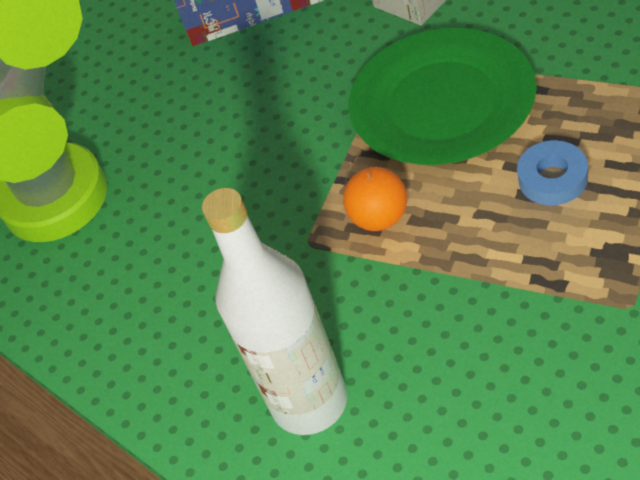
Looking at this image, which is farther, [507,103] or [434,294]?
[507,103]

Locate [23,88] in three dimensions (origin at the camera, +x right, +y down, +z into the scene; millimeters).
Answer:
(-301, -154, 1117)

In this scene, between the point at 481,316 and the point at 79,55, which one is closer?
the point at 481,316

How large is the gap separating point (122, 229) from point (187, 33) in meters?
0.29

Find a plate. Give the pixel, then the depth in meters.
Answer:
(442,96), 1.245 meters

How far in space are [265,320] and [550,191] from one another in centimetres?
38.0

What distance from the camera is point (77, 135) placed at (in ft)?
4.39

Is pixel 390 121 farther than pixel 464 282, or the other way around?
pixel 390 121

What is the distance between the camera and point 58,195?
4.033 ft

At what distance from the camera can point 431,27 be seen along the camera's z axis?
1324mm

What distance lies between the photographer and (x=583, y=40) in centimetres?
125.9

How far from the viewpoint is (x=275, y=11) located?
1386 millimetres

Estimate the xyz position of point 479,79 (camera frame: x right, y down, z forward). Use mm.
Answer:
(181, -182, 1249)

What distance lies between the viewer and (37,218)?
122.1 cm

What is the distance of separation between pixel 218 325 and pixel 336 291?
12.6 centimetres

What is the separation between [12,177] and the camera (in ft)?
3.80

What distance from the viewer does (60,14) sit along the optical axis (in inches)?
42.24

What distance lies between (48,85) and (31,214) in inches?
9.78
